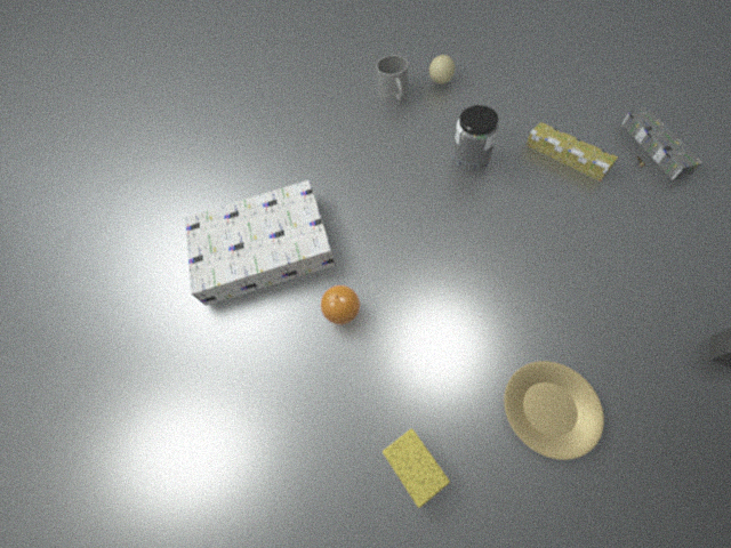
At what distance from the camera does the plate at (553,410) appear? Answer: around 59.9 cm
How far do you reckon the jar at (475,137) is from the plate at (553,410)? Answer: around 53.4 cm
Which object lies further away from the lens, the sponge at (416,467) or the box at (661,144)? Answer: the box
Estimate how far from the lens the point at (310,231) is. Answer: around 74.8 cm
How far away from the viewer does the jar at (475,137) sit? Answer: around 76.6 cm
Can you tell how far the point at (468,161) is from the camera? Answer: around 82.3 cm
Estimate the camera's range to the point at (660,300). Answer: around 66.9 cm
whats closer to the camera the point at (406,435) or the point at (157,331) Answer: the point at (406,435)
